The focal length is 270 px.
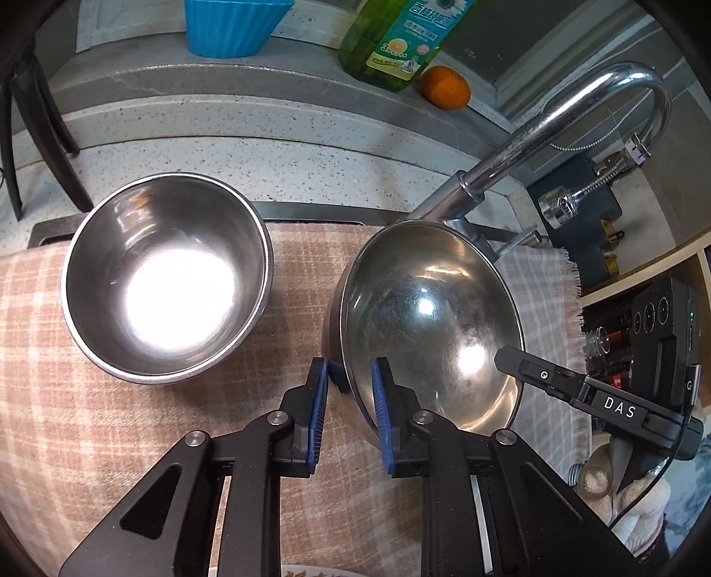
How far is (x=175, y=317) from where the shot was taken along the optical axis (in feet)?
0.422

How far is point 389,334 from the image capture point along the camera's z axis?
0.162 meters

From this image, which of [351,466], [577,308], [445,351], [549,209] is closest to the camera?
[351,466]

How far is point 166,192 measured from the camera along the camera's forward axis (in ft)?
0.379

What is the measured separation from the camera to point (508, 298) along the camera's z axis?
0.576ft

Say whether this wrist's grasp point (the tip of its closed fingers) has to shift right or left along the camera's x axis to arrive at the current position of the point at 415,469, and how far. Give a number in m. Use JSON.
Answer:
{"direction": "right", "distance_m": 0.019}

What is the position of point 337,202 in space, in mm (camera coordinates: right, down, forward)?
(-13, -94, 268)

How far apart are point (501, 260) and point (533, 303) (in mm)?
86

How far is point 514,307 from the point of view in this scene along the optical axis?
0.570ft

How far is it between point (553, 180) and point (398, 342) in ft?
1.727

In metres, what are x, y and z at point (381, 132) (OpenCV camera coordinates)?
(0.037, -0.199, 0.290)

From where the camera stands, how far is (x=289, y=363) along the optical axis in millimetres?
163

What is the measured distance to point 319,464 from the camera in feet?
0.479

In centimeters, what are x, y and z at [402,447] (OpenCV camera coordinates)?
(1.5, 4.4, 6.8)

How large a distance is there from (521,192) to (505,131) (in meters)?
0.143

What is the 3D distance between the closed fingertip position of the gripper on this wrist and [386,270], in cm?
6.2

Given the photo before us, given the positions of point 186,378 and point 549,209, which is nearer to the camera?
point 186,378

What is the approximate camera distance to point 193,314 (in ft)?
0.437

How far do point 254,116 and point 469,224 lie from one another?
24.2cm

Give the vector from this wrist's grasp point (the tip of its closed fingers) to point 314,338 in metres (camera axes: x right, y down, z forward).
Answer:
(-0.024, -0.006, 0.045)

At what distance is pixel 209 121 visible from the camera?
8.19 inches

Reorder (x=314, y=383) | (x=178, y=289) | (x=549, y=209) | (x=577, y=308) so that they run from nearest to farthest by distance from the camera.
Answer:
(x=314, y=383) → (x=178, y=289) → (x=549, y=209) → (x=577, y=308)

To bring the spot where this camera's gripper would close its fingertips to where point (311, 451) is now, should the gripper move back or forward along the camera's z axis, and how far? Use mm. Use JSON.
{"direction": "back", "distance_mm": 61}

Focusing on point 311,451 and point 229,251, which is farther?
point 229,251

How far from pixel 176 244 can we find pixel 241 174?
0.131m

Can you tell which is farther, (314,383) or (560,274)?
(560,274)

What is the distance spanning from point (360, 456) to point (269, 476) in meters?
0.127
